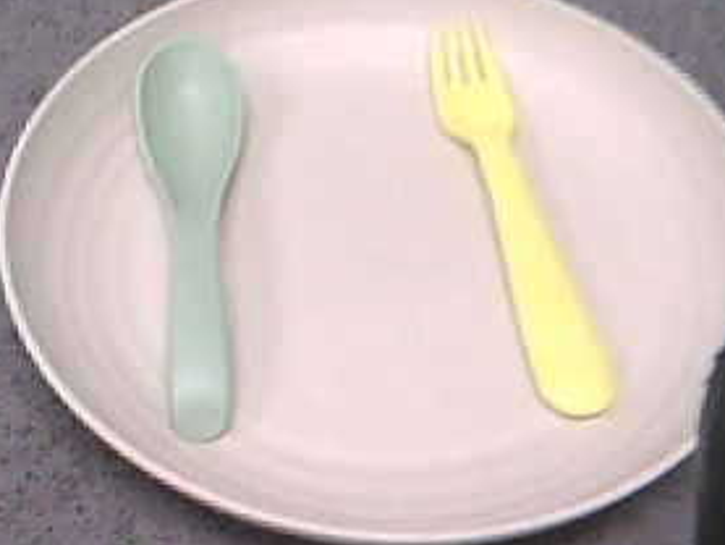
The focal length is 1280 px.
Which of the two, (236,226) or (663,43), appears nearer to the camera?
(236,226)

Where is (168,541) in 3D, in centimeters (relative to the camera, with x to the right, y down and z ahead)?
(-5.0, 7.0, 33.6)

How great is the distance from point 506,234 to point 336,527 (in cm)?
12.3

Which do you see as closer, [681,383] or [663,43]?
[681,383]

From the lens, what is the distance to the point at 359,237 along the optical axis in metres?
0.403

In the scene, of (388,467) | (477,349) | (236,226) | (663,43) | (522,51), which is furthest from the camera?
(663,43)

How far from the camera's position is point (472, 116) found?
42.7cm

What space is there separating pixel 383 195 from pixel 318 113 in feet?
0.135

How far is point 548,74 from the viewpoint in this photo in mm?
437

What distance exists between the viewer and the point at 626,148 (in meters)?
0.420

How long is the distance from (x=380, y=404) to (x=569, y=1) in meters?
0.202

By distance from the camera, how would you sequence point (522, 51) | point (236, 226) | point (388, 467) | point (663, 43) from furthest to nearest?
point (663, 43), point (522, 51), point (236, 226), point (388, 467)

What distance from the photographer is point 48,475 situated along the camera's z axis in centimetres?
34.7

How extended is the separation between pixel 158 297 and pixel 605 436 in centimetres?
13.5

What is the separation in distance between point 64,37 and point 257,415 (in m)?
0.183

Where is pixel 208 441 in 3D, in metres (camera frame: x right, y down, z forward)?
(-0.042, 0.046, 0.348)

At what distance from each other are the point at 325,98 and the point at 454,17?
5.5 centimetres

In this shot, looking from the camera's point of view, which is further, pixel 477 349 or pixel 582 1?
pixel 582 1

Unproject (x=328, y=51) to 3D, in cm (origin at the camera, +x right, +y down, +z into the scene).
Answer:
(-1.2, -7.8, 44.7)

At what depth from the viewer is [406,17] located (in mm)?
450

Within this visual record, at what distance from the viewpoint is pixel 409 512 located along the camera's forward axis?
1.098 feet

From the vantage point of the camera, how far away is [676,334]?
376 millimetres

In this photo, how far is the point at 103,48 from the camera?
0.413m
